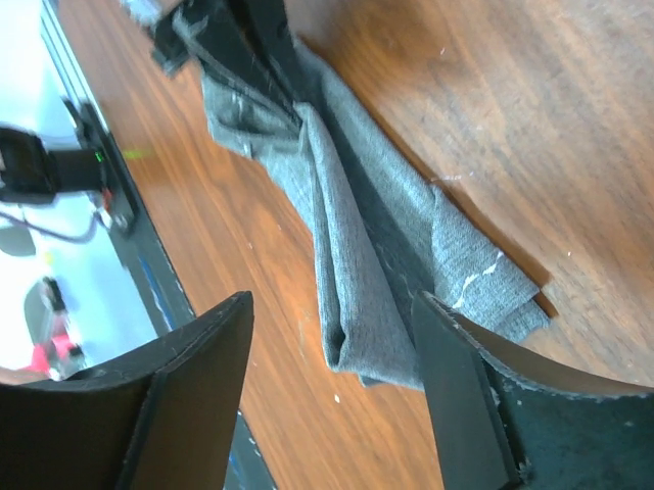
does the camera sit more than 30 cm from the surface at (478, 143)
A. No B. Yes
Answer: A. No
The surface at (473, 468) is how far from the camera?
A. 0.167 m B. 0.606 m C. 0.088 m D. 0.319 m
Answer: C. 0.088 m
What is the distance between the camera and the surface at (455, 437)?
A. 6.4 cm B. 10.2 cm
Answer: B. 10.2 cm
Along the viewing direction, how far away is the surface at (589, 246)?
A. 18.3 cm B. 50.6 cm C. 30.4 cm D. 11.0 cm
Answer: A. 18.3 cm
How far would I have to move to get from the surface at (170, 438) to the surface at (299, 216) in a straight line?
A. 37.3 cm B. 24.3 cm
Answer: B. 24.3 cm
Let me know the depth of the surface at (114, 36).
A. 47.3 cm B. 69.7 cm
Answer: A. 47.3 cm
